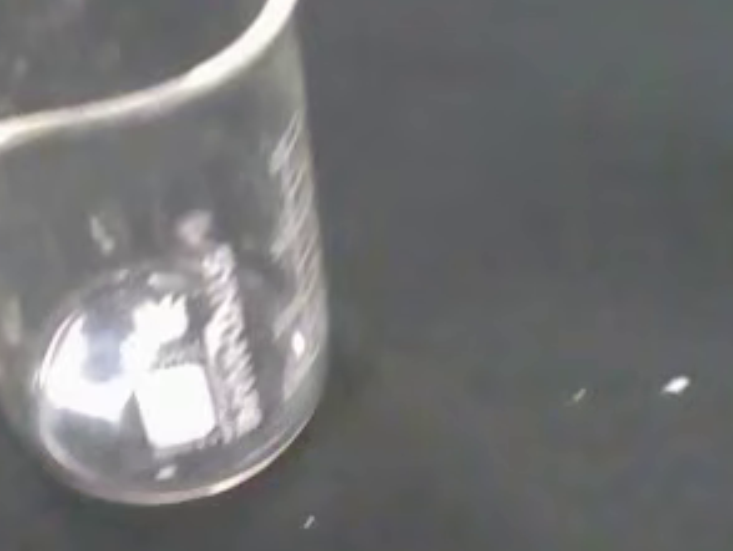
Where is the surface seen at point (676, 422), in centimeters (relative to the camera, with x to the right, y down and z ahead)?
(5.6, 2.7, 28.1)

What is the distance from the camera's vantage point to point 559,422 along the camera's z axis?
282mm

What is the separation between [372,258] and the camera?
1.014 ft

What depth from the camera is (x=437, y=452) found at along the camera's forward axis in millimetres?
278

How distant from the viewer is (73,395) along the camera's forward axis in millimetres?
248

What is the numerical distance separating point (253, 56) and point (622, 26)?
0.162 metres

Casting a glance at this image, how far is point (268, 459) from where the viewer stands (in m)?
0.276

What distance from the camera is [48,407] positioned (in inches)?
9.94

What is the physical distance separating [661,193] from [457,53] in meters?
0.059

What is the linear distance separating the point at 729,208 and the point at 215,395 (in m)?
0.120

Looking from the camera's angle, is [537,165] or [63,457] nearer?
[63,457]

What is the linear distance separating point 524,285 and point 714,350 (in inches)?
1.49

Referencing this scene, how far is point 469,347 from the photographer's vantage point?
294mm

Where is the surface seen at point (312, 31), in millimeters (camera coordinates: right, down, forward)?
(-12, -56, 354)

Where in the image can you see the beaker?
[103, 183]

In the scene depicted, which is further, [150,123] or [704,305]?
[704,305]

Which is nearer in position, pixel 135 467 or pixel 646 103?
pixel 135 467

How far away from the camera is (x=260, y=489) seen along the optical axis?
0.899ft
